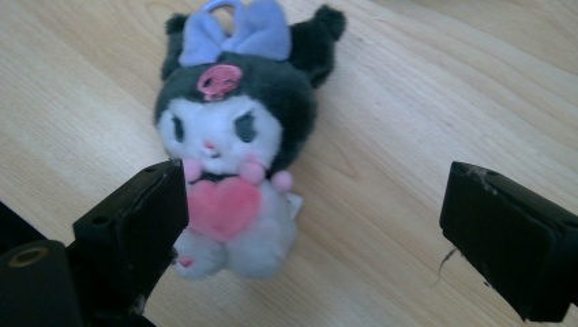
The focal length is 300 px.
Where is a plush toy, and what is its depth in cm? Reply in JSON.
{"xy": [235, 112], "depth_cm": 11.5}
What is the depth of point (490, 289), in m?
0.164
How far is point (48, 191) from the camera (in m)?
0.164
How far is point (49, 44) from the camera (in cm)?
16.5
